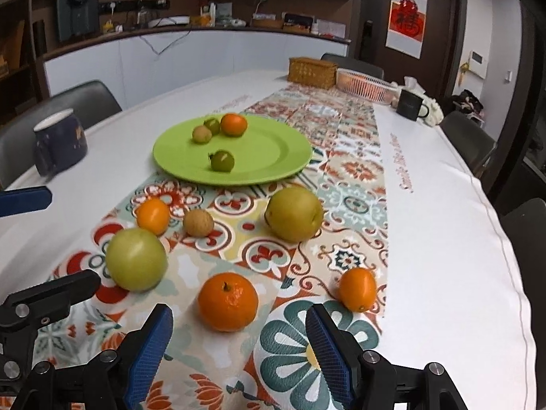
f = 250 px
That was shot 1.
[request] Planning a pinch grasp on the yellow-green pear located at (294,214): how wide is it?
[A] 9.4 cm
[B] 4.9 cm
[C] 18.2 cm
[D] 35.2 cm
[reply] B
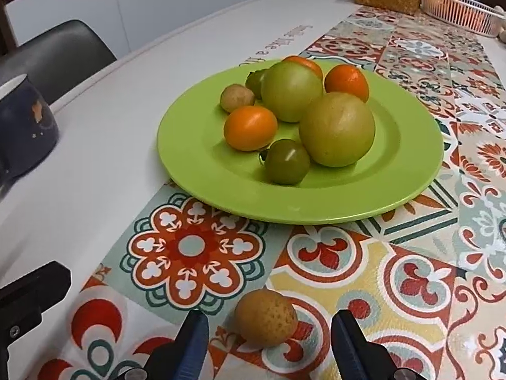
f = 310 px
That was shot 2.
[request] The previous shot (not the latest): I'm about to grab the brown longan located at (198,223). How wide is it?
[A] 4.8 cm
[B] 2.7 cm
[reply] B
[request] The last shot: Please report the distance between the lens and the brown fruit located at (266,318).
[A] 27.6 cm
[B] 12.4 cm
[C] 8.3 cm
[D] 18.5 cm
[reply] B
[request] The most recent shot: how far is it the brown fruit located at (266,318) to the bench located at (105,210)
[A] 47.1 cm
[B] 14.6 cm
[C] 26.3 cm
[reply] B
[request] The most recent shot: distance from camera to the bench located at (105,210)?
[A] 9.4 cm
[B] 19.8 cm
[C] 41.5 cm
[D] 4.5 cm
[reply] B
